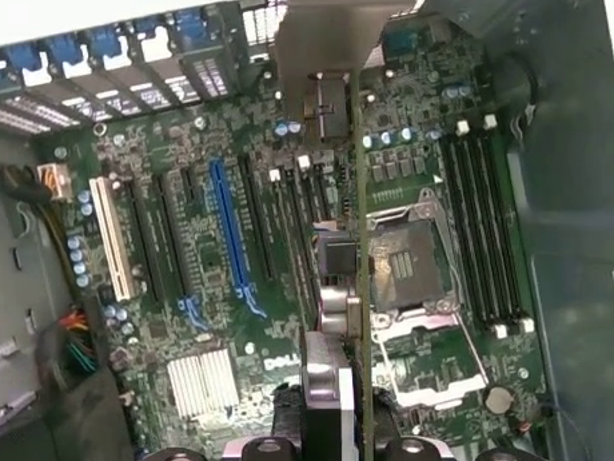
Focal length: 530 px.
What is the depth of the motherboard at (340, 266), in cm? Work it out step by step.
Physical size ≈ 30.8 cm
Edges: (108, 337), (514, 215)
Apparent size = √((514 - 108)² + (337 - 215)²) = 424 px
Depth = focal length · physical size / apparent size = 530 · 30.8 / 424 = 38.5 cm
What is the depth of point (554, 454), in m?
0.399
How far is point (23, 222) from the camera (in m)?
0.332
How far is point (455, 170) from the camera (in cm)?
38.0
